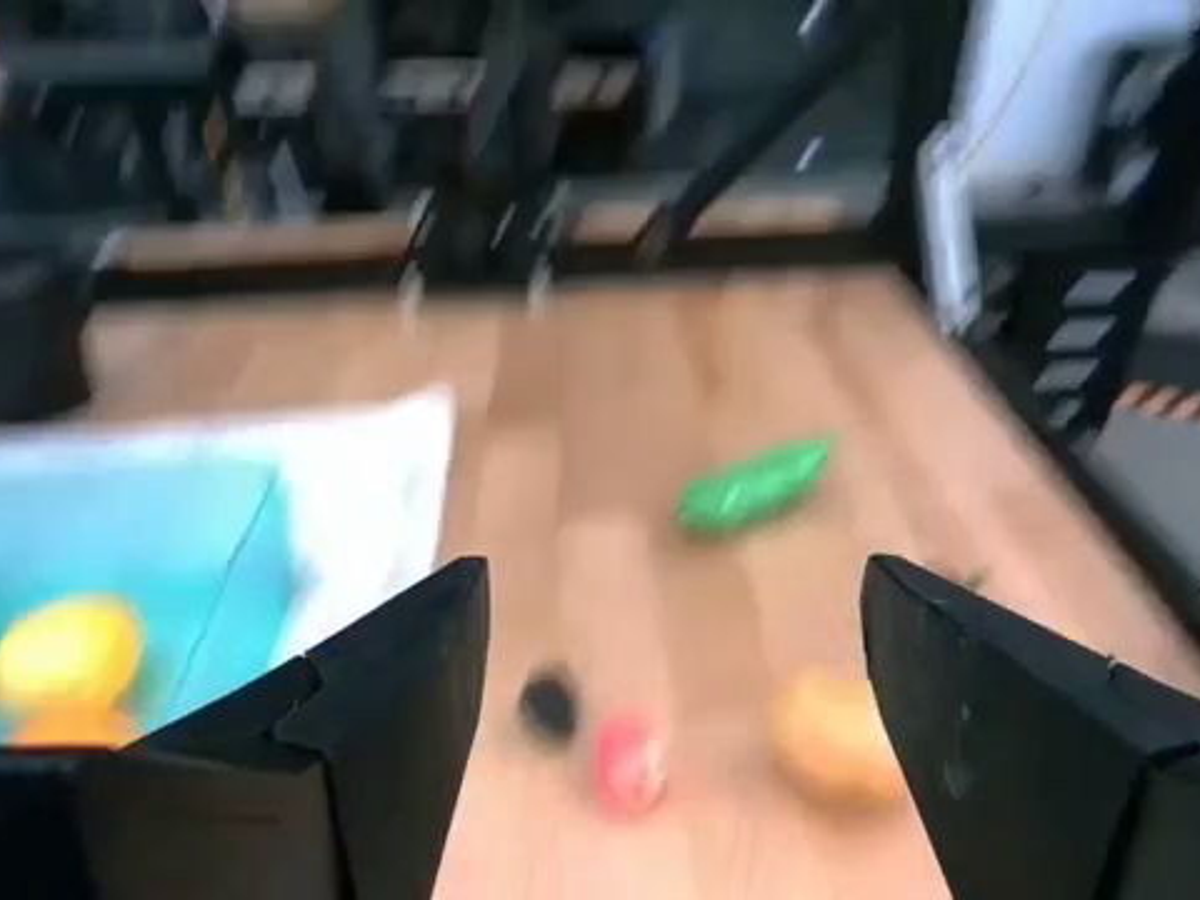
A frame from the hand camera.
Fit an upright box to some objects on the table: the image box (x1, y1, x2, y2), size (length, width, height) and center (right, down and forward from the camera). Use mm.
1. pink round object: [595, 715, 668, 818], [27, 26, 22], [12, 121, 305] mm
2. small black object: [520, 670, 578, 742], [20, 20, 20], [-21, 106, 328] mm

